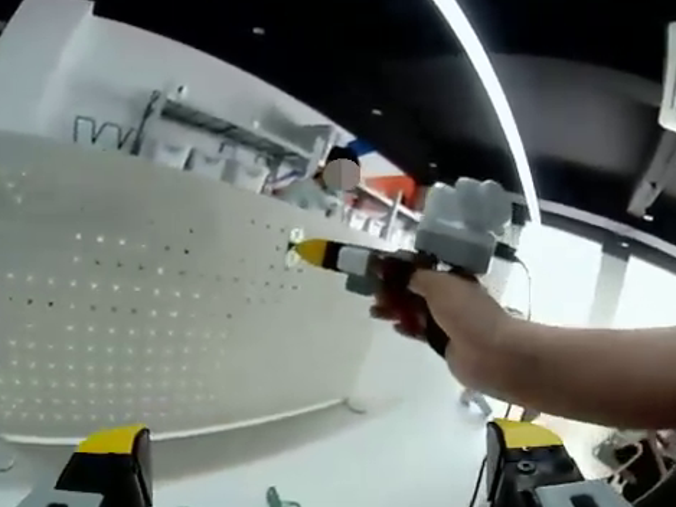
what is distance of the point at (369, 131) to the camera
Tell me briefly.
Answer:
12ft from the camera.
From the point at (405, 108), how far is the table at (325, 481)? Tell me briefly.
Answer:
~11ft
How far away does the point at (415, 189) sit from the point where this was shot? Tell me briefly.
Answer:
Maybe 17ft.
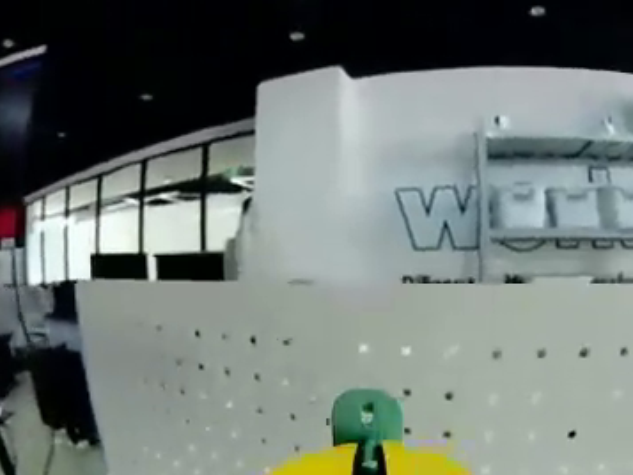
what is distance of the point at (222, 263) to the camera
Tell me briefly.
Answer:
11ft from the camera.
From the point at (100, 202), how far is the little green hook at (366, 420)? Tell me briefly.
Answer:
~19ft
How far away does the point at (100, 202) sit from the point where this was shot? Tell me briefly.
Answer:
Maybe 16ft.
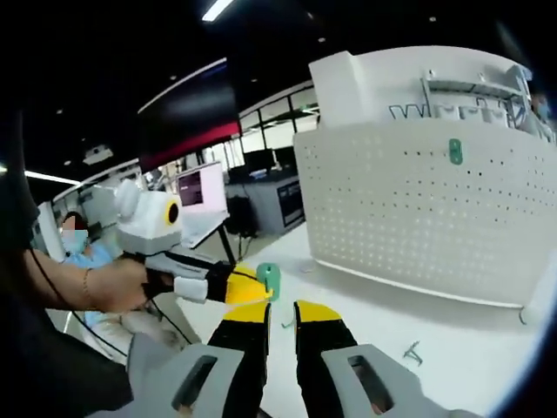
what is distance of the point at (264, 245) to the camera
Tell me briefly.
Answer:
8ft from the camera.
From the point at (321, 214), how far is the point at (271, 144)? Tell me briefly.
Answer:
~14ft
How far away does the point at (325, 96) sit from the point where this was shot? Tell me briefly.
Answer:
Maybe 8ft.
